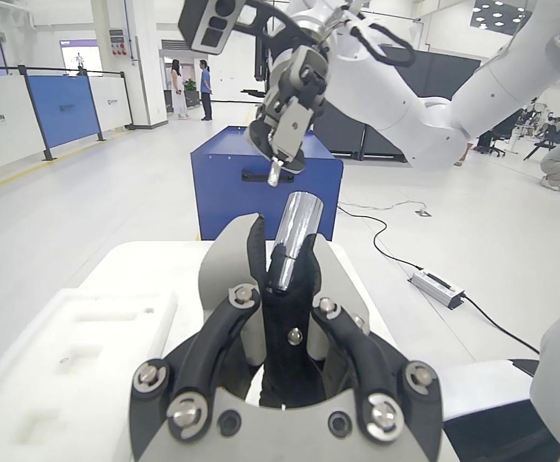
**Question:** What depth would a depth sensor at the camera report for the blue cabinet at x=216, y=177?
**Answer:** 71.0cm

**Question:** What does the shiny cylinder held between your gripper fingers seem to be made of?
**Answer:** Polished metal

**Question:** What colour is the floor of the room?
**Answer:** Mostly white or light grey

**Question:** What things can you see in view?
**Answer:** I can see my gripper holding a shiny cylinder, another robot arm, a blue cabinet, a white tray, a power adapter with a cable, barrier panels and two people standing in the background.

